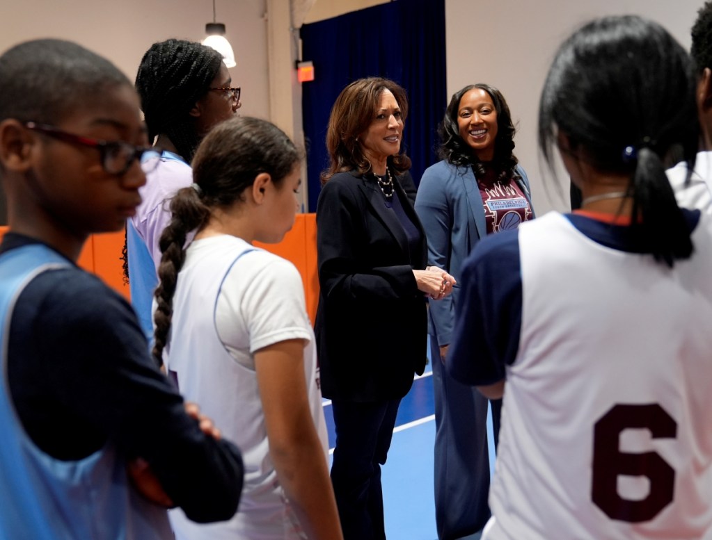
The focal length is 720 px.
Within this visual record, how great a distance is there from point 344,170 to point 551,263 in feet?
5.32

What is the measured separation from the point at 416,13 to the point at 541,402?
26.7ft

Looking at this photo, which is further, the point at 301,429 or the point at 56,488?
the point at 301,429

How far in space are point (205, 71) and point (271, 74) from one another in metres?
8.07

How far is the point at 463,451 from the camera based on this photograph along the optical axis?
2.77 metres

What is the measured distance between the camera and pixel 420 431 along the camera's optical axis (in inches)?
171

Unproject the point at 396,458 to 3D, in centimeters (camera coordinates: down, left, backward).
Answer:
(102, -22, -391)

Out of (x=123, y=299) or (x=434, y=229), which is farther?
(x=434, y=229)

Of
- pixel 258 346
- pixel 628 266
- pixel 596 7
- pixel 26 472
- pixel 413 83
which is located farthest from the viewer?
pixel 413 83

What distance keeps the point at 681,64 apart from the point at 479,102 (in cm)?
202

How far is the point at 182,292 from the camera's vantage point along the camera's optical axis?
1393mm

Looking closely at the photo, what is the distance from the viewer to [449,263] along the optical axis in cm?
285

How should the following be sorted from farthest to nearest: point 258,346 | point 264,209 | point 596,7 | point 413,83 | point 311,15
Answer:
point 311,15
point 413,83
point 596,7
point 264,209
point 258,346

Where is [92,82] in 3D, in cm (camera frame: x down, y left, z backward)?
(-23, 32, -89)

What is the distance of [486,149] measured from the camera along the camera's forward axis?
2.97m

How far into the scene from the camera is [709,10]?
1531 mm

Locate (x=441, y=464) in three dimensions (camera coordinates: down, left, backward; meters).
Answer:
(0.76, -0.33, -2.80)

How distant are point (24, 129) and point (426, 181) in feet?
6.98

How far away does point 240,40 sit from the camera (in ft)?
31.2

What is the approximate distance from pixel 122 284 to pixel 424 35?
4903 millimetres

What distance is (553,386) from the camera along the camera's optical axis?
1.02 m

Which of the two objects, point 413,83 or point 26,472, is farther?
point 413,83

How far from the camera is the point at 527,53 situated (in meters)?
6.42
